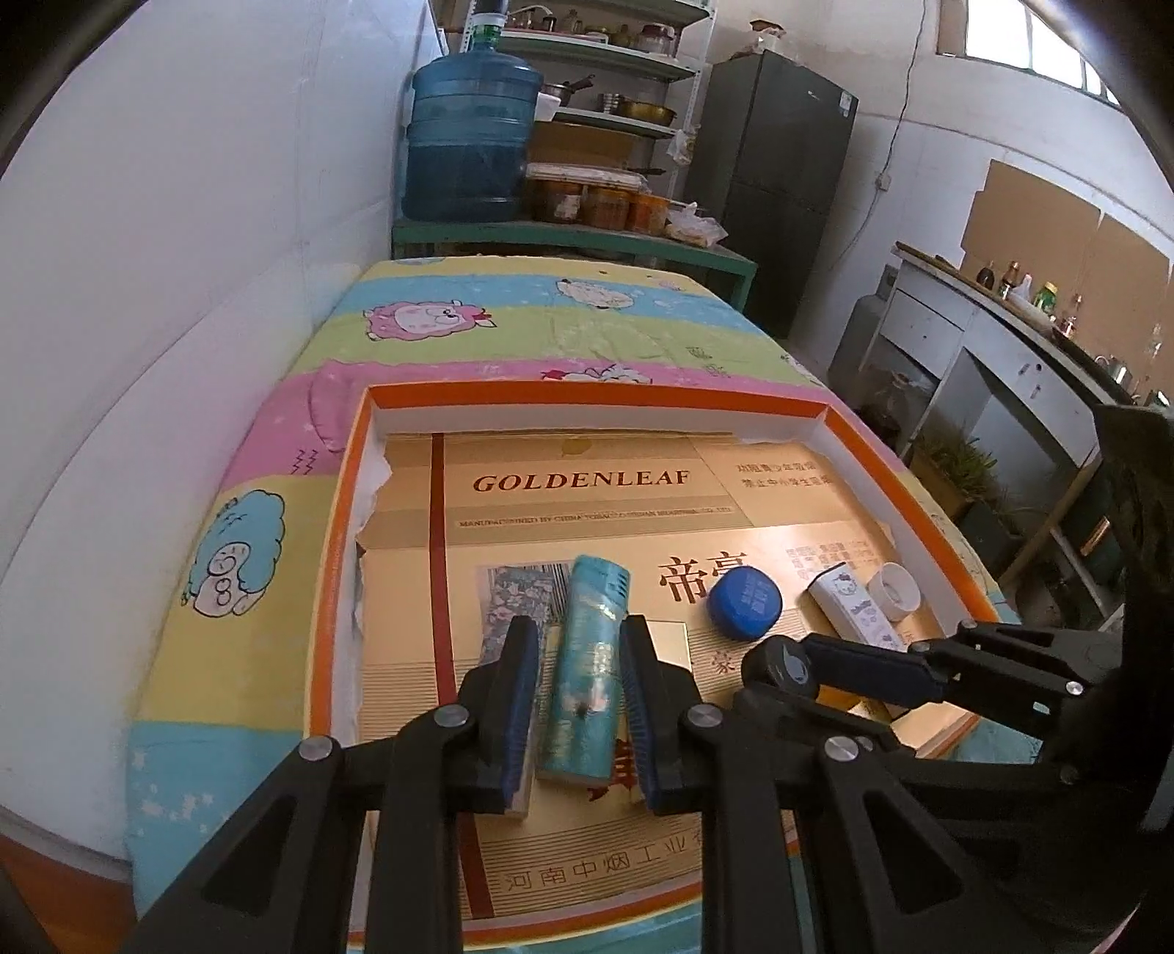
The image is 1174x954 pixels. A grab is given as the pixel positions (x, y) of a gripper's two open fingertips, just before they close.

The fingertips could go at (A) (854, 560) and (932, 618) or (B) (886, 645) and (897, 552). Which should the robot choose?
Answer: A

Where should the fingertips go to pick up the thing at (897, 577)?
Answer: [[861, 561], [926, 628]]

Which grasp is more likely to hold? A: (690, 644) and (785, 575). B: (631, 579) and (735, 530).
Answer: A

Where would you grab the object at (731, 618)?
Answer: [[693, 572], [794, 641]]

